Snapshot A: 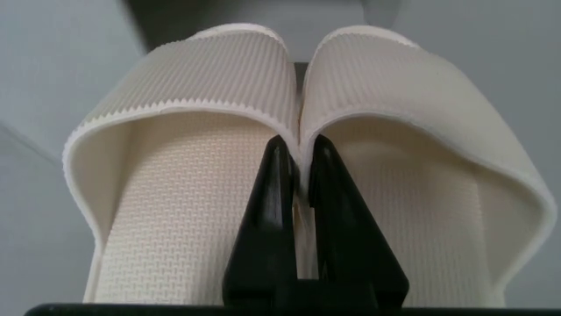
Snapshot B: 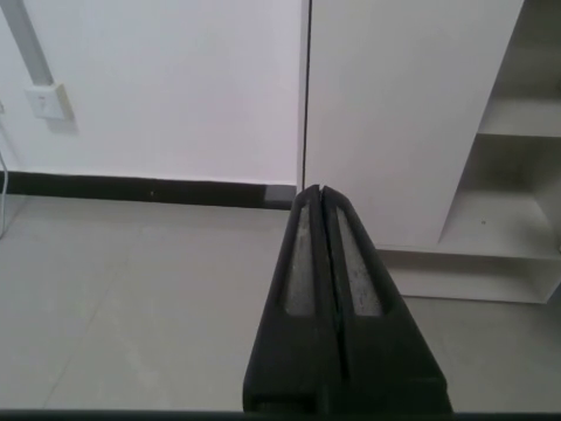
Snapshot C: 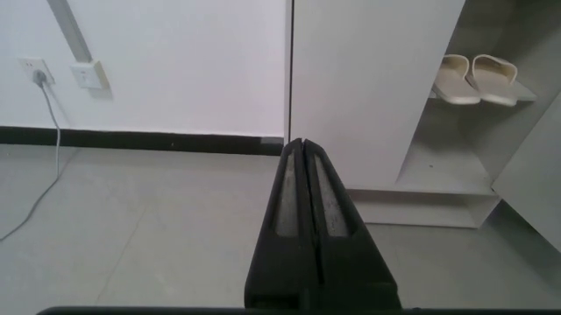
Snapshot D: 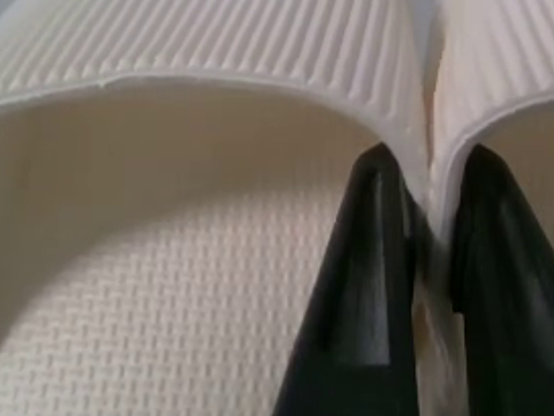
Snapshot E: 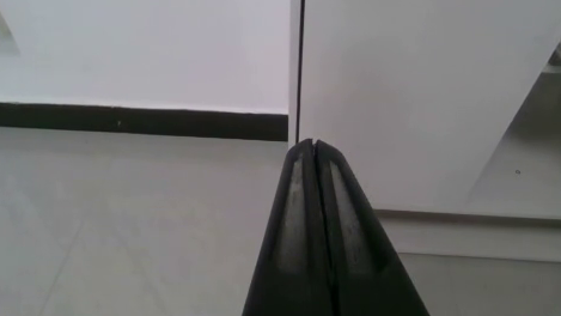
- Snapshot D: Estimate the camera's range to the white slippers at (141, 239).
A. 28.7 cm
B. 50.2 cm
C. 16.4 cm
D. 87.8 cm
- C. 16.4 cm
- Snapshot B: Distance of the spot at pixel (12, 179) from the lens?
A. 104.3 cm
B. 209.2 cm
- A. 104.3 cm
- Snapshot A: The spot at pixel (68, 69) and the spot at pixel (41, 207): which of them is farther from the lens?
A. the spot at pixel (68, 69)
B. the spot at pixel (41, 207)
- B. the spot at pixel (41, 207)
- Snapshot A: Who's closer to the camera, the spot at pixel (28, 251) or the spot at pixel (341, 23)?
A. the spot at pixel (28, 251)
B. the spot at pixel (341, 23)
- B. the spot at pixel (341, 23)
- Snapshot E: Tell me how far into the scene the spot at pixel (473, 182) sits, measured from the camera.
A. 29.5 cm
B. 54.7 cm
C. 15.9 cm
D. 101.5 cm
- B. 54.7 cm
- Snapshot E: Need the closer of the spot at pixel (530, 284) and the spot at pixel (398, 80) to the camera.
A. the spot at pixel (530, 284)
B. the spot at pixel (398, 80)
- B. the spot at pixel (398, 80)
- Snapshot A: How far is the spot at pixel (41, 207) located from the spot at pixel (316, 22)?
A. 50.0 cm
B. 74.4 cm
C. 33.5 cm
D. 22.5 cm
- B. 74.4 cm
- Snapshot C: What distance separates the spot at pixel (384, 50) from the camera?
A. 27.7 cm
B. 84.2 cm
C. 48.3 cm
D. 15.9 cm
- C. 48.3 cm
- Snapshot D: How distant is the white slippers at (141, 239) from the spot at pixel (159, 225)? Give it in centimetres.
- 0.5 cm
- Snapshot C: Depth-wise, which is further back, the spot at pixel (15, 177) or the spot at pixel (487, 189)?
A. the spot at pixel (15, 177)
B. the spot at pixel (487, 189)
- A. the spot at pixel (15, 177)
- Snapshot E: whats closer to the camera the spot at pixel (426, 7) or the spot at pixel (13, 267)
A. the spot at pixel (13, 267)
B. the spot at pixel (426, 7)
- B. the spot at pixel (426, 7)
